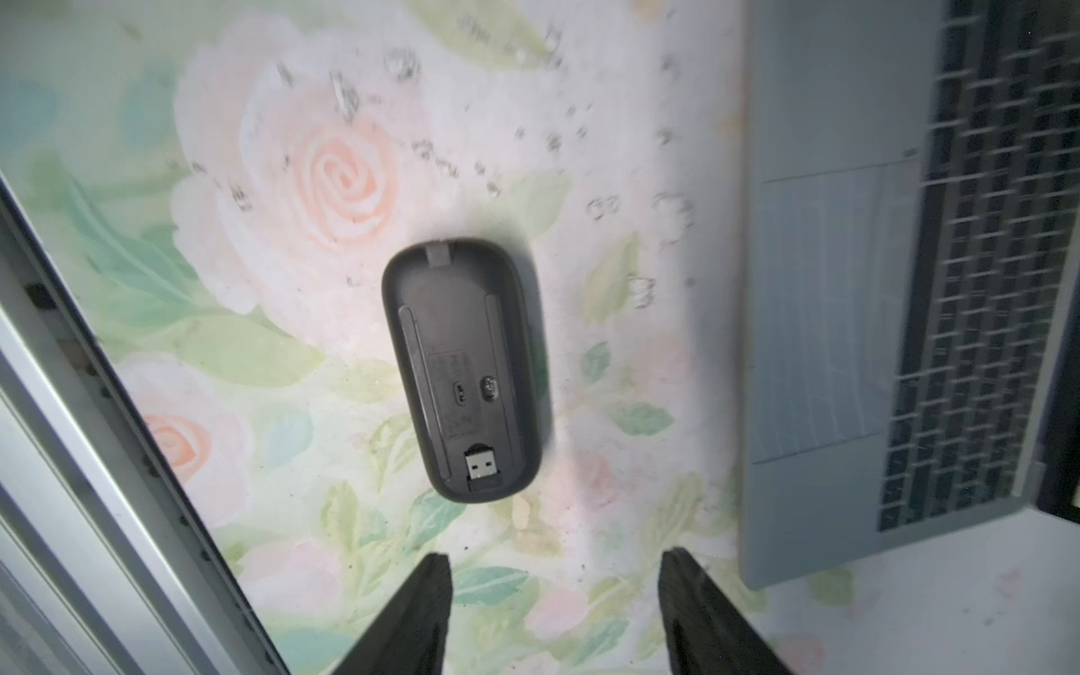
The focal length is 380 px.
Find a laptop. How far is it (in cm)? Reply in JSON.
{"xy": [829, 304], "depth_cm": 19.5}
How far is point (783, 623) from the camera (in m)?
0.26
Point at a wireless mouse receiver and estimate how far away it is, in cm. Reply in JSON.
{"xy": [482, 466], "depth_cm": 16.8}
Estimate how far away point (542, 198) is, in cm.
16.5
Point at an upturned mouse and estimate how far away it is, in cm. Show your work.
Location: (468, 326)
Endpoints: (446, 239), (508, 497)
Size in the image = sqrt((508 - 446)**2 + (497 - 239)**2) = 265 px
Actual size ~ 10.9 cm
Depth = focal length * actual size / size in the image = 380 * 10.9 / 265 = 15.6 cm
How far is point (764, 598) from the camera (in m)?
0.25
